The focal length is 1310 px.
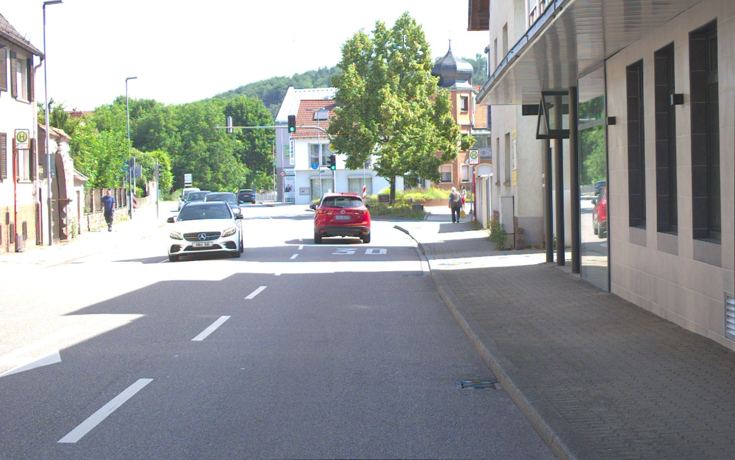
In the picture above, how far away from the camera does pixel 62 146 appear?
4746 cm

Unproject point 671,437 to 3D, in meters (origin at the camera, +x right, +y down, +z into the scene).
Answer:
(1.81, 1.25, 7.77)

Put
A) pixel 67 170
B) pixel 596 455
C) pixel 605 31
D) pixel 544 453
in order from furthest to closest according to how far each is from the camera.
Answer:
pixel 67 170 → pixel 605 31 → pixel 544 453 → pixel 596 455

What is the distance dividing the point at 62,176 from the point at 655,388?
130ft

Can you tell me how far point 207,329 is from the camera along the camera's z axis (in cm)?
1549

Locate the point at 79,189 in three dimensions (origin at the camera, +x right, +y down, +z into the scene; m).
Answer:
(-11.30, -1.41, 51.89)

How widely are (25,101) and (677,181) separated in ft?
97.4

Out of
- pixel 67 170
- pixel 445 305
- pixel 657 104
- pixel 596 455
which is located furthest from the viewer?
pixel 67 170

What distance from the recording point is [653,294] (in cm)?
1553

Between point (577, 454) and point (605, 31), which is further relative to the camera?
point (605, 31)

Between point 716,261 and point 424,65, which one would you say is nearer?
point 716,261

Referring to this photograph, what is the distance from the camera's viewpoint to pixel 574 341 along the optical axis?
42.4 feet

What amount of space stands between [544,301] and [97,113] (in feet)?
138

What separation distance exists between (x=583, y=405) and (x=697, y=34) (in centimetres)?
506

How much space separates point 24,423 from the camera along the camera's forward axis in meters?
8.91

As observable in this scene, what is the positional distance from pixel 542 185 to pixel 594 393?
2342 centimetres

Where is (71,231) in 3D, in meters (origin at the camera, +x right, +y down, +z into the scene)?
(-10.06, 0.20, 44.96)

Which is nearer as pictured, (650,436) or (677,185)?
(650,436)

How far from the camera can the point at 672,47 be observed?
14102 millimetres

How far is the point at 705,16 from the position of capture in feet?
40.7

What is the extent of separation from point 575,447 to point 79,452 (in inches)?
117

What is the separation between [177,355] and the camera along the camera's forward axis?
12.8 meters

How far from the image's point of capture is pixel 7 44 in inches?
1540
